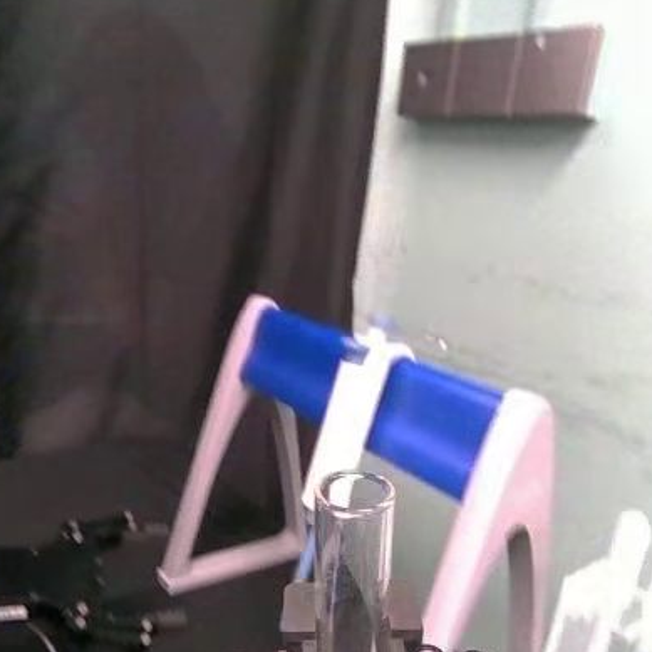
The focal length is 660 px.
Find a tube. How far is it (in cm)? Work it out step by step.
Pixel: (354, 500)
Edge pixels: (317, 604), (382, 604)
Size in pixels = 382 - 317 = 65 px
Physical size: about 1.4 cm
Distance from the camera = focal length * physical size / size in pixels = 660 * 1.4 / 65 = 14.2 cm
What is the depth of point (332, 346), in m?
0.494
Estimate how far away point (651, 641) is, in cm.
32.9
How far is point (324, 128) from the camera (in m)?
0.886
